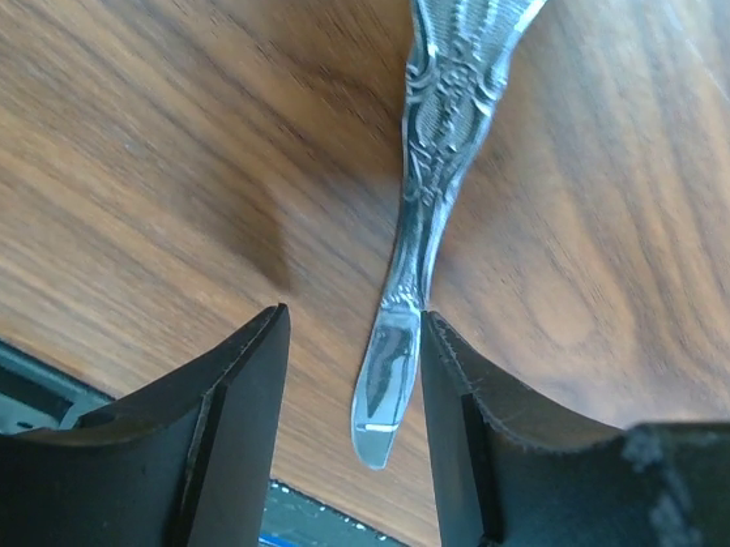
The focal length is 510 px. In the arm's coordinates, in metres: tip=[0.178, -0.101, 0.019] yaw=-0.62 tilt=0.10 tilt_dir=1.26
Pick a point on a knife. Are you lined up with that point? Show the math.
Knife: pixel (448, 116)
Spot straight below the gripper: (354, 292)
Error right in the picture ~ 0.022 m
Error up in the picture ~ 0.062 m
Picture right, in the arm's axes = (cos(yaw), sin(yaw)) = (cos(-0.62), sin(-0.62)) = (0.814, -0.581)
Picture up, in the arm's axes = (-sin(yaw), cos(yaw)) = (0.581, 0.814)
Move = error right * picture right + error up * picture up = 0.022 * (0.814, -0.581) + 0.062 * (0.581, 0.814) = (0.054, 0.038) m
Target = tip + move = (0.178, -0.101) + (0.054, 0.038) = (0.232, -0.063) m
Distance to move = sqrt(0.054**2 + 0.038**2) = 0.066 m
Lined up (within 0.02 m)? 0.066 >= 0.02, so no
